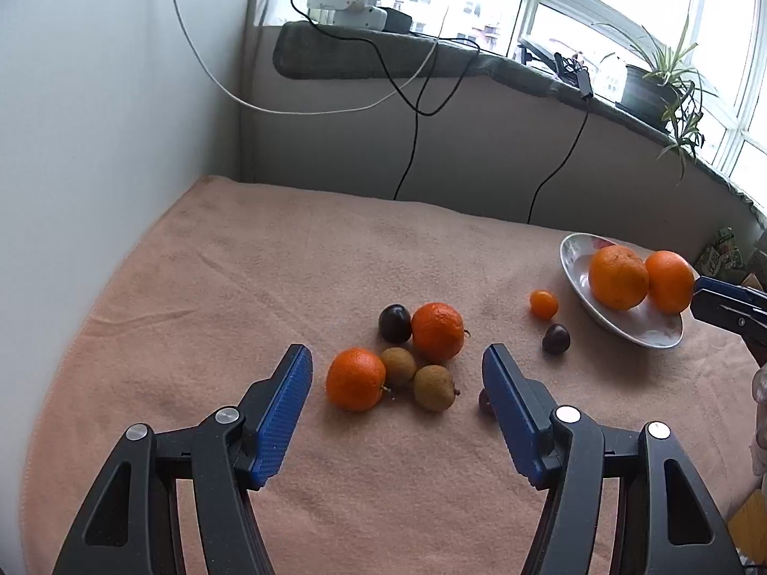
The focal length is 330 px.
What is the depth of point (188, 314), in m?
0.21
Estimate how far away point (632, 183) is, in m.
0.53
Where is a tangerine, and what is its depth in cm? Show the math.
Pixel: (357, 373)
Endpoints: (327, 373), (382, 385)
Apparent span = √((382 - 327)² + (385 - 373)²) = 56 px
Actual span ≈ 3.2 cm
Distance from the camera = focal length × actual span / apparent span = 330 × 3.2 / 56 = 18.9 cm
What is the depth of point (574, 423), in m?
0.07
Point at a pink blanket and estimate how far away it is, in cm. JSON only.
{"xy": [390, 504], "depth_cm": 14.2}
